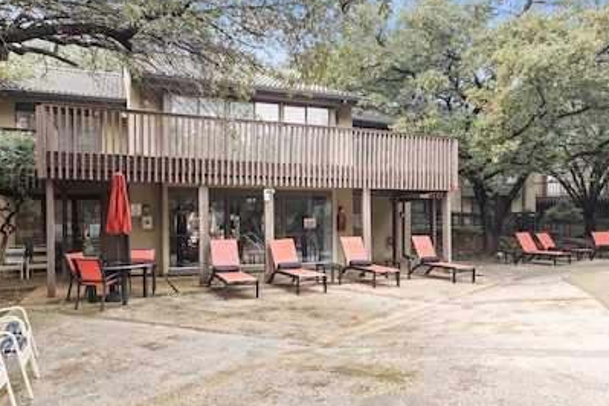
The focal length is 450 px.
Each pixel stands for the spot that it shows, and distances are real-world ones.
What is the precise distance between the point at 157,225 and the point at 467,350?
29.3 ft

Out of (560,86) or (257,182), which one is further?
(560,86)

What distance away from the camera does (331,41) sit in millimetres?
7256

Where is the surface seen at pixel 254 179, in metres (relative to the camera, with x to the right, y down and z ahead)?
(-1.25, -0.55, 11.02)

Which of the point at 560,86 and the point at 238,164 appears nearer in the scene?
the point at 238,164

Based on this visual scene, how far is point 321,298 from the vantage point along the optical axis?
9.21 meters

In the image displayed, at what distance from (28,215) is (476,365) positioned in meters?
12.0

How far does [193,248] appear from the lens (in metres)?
12.2

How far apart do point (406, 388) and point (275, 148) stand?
7.99m

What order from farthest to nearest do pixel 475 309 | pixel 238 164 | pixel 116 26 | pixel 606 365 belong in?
pixel 238 164, pixel 475 309, pixel 116 26, pixel 606 365

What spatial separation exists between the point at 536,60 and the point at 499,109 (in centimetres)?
157

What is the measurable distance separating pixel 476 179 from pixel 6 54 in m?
16.1

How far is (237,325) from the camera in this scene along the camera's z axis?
672cm

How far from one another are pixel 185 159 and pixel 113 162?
155 cm

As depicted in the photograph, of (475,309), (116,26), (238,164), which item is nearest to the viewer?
(116,26)

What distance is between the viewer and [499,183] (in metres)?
20.4

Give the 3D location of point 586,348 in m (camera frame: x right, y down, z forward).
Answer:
(3.35, 1.75, 5.52)

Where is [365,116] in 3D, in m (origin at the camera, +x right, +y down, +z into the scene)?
(2.32, -3.30, 18.06)

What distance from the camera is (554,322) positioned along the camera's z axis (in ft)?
22.7

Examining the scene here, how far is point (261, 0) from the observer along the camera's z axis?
258 inches

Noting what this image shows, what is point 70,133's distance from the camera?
9329 mm

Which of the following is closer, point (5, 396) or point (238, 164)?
point (5, 396)

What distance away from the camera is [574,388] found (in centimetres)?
420
